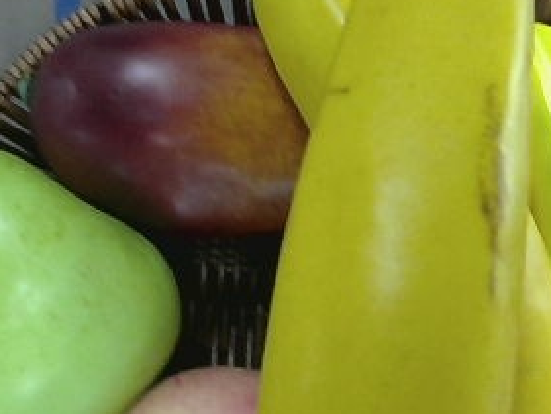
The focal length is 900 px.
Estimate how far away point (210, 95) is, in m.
0.254
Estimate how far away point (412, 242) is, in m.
0.133
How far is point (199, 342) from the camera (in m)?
0.287
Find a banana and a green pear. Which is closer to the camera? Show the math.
Banana: at (393, 310), depth: about 12.8 cm
Green pear: at (50, 301), depth: about 24.0 cm
Compare the depths: 12.8 < 24.0
Closer to the camera: banana
